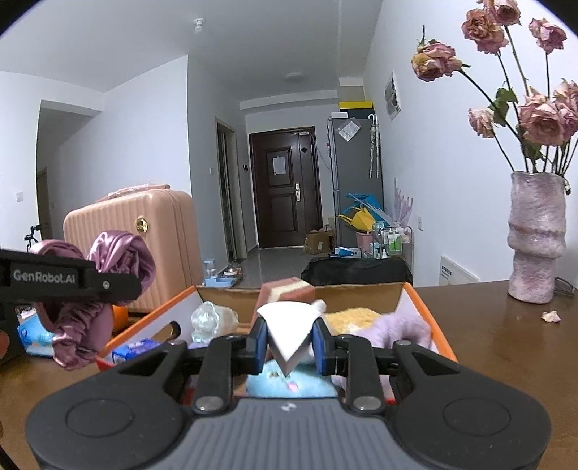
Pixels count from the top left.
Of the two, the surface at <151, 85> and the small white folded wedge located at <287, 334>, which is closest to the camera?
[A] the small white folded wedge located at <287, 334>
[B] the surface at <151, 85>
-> [A]
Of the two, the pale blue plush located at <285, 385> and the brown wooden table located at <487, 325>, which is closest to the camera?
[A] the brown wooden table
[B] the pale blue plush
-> [B]
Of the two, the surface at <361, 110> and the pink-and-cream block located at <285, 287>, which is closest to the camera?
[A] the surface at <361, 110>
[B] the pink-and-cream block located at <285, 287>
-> [B]
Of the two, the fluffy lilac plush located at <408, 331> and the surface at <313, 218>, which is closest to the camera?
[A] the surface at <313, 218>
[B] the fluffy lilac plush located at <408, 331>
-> [B]
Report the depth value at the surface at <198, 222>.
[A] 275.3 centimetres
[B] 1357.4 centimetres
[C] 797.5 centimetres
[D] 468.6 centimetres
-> [A]
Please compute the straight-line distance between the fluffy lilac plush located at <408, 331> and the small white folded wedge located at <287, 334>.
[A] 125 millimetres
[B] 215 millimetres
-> [A]
